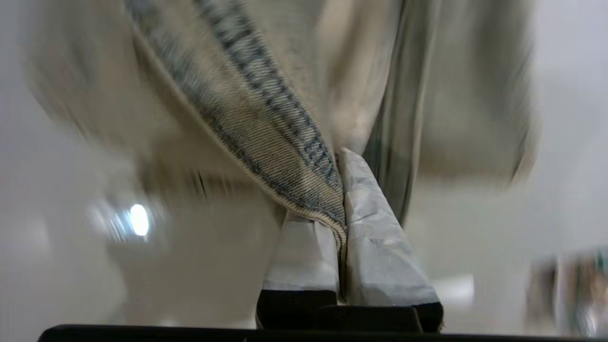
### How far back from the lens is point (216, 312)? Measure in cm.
23

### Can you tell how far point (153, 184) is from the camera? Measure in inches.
8

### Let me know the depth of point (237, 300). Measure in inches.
9

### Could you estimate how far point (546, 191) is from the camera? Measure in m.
0.23

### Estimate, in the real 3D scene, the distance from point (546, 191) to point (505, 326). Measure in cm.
11

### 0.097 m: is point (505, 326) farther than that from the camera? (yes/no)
yes

